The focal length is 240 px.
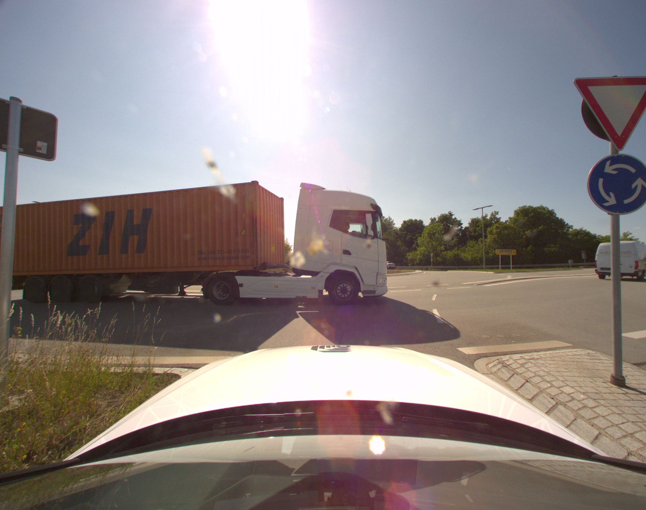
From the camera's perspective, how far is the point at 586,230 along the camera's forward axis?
58.2 m

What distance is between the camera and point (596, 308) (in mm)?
6516

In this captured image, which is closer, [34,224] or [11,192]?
[11,192]

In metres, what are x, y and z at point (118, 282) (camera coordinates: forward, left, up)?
(8.93, 7.72, -1.04)

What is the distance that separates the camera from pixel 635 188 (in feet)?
7.95

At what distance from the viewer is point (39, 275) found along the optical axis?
973 cm

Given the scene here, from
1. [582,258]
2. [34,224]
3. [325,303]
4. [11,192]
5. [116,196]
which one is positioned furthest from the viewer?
[582,258]

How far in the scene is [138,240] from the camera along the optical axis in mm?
8762

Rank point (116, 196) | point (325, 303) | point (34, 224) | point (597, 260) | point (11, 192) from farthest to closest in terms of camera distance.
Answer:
point (597, 260), point (34, 224), point (116, 196), point (325, 303), point (11, 192)

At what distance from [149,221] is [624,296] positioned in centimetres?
1721

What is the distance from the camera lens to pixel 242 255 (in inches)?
314

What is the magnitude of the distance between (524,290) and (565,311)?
4.92m

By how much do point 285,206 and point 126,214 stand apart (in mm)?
6202

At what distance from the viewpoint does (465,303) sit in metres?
7.50

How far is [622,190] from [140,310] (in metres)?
10.4

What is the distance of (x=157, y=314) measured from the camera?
6683mm

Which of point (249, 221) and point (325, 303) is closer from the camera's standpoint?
point (325, 303)

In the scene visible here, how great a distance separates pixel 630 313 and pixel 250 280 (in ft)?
33.6

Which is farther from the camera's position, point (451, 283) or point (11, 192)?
point (451, 283)

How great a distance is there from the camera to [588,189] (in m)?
2.44

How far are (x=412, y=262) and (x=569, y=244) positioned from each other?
29.1m

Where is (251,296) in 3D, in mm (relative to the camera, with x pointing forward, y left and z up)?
(7898, 2496, -1377)

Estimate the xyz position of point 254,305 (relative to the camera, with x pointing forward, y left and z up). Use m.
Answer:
(7.76, 2.34, -1.64)
